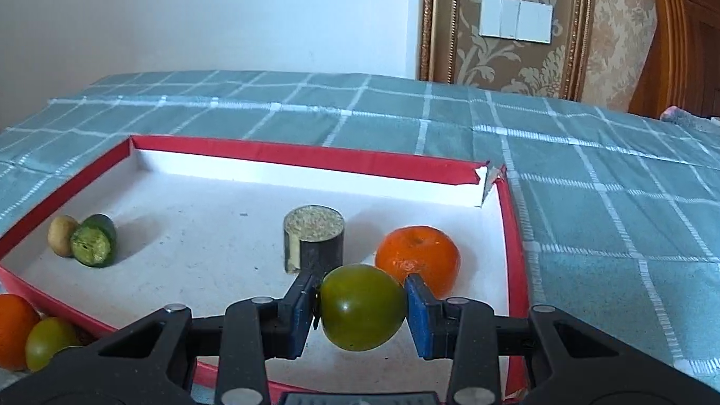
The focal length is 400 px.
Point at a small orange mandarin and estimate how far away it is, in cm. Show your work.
Location: (417, 258)
Endpoints: (381, 242), (458, 271)
Size in pixels = sqrt((458 - 381)**2 + (271 - 242)**2) = 82 px
Actual size ~ 4.3 cm
Distance = focal length * actual size / size in pixels = 400 * 4.3 / 82 = 21.0 cm
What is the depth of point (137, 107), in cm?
48.9
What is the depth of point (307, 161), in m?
0.298
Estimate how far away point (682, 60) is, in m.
0.708
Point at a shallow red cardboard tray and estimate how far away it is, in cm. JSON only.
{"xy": [278, 155], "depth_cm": 30.1}
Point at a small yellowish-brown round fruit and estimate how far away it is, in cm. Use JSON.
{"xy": [61, 235], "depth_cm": 20.7}
